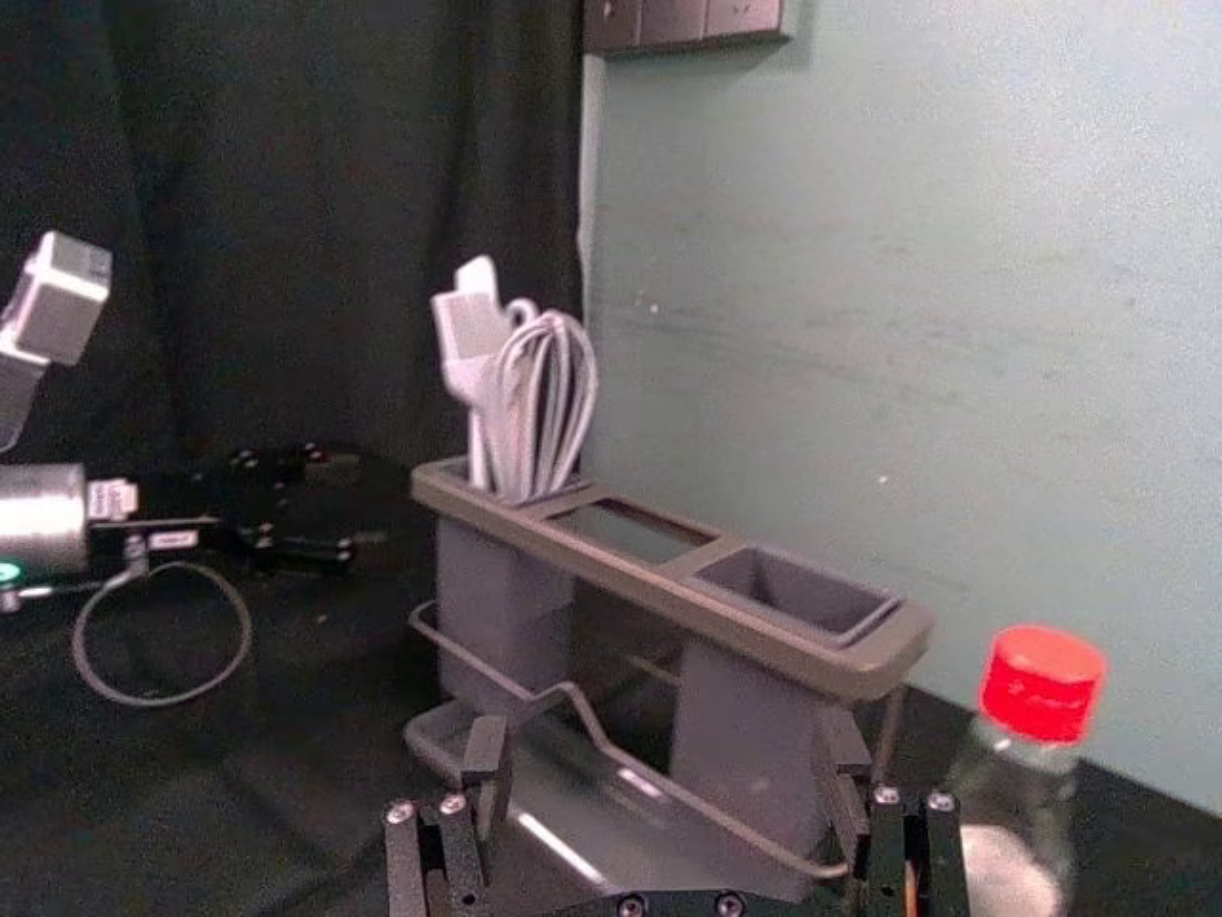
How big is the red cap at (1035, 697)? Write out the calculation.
Physical size ≈ 3.4 cm
Opposite edges: (1023, 736), (1058, 631)
Apparent size = sqrt((1058 - 1023)^2 + (736 - 631)^2) = 111 px
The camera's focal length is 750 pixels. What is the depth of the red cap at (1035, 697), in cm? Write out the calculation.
Distance = focal length * physical size / apparent size = 750 * 3.4 / 111 = 23.0 cm
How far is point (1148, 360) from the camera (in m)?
0.621
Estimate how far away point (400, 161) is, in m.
0.843
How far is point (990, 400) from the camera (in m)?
0.707
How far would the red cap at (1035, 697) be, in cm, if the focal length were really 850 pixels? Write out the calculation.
Distance = focal length * physical size / apparent size = 850 * 3.4 / 111 = 26.0 cm
